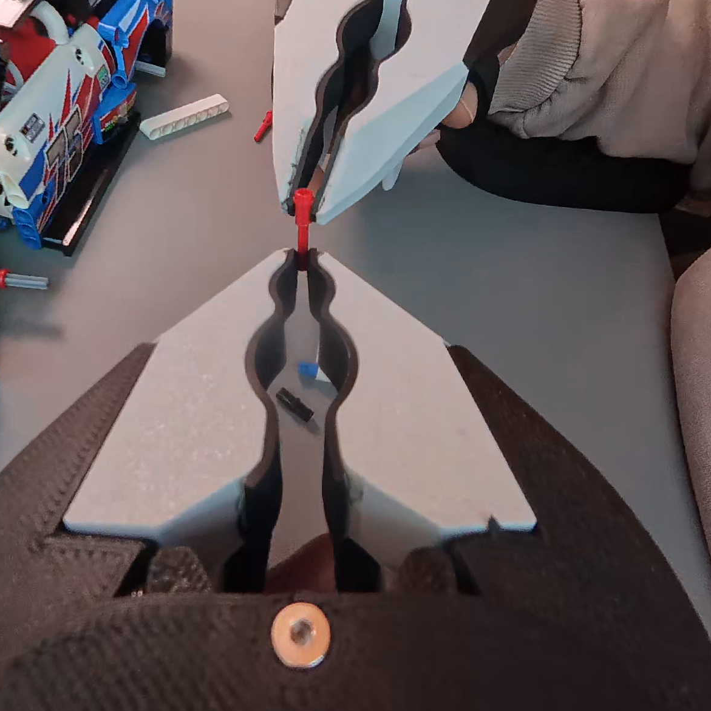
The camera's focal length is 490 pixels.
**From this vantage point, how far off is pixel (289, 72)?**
About 5.4in.

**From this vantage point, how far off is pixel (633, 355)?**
10.5in from the camera.

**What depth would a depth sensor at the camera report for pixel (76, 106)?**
Somewhere near 7.3in.

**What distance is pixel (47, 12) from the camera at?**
Roughly 6.8in.

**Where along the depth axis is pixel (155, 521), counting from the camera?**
2.6in.

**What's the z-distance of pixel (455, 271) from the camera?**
Close to 10.2in.

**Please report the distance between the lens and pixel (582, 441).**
9.1in or so.

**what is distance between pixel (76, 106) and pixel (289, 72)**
4.5in or so.

